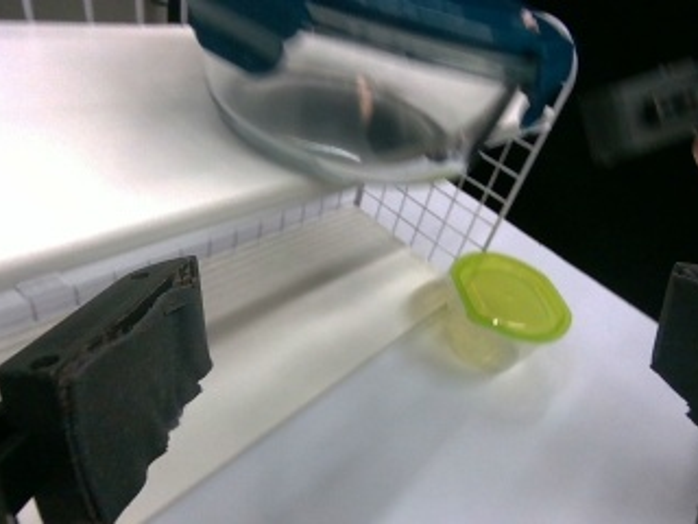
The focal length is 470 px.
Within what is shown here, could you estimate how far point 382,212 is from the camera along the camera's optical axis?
0.515m

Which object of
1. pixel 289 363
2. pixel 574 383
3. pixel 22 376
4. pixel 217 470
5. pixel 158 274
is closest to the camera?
pixel 22 376

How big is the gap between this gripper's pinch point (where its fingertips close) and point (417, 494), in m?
0.240

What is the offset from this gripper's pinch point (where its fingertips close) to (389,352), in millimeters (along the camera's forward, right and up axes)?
(274, 14, -68)

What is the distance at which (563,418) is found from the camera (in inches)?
14.74

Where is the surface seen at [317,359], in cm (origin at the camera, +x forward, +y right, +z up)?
(34.8, -2.2, -7.1)

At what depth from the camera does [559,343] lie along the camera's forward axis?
17.36 inches

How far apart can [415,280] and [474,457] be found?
0.166 metres

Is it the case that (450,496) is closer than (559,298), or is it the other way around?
(450,496)

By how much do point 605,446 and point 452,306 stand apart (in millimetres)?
164

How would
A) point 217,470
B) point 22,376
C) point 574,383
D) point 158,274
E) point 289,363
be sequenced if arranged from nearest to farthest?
point 22,376
point 158,274
point 217,470
point 289,363
point 574,383

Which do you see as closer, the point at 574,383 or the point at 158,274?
the point at 158,274

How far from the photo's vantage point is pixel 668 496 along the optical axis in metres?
0.338

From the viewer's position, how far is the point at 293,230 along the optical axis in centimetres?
45.4

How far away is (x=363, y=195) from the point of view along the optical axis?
1.730ft

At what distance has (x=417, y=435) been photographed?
335 millimetres

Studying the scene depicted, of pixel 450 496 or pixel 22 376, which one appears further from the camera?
pixel 450 496

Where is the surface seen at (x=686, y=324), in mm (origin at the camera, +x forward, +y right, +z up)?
(79, 59, -11)

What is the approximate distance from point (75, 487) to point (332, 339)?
0.304 metres

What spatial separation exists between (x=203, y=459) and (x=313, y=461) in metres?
0.067

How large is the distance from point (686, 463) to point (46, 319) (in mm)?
492

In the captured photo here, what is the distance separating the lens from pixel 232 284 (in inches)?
15.10

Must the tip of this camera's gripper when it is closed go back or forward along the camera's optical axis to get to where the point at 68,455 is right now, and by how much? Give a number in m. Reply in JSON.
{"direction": "back", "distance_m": 0.050}

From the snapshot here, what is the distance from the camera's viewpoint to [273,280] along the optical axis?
1.304 ft

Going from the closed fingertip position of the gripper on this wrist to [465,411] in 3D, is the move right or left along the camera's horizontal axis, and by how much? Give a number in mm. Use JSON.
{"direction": "right", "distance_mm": 71}

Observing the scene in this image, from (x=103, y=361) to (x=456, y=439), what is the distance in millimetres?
317

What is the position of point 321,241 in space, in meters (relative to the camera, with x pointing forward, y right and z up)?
(0.450, -0.025, 0.020)
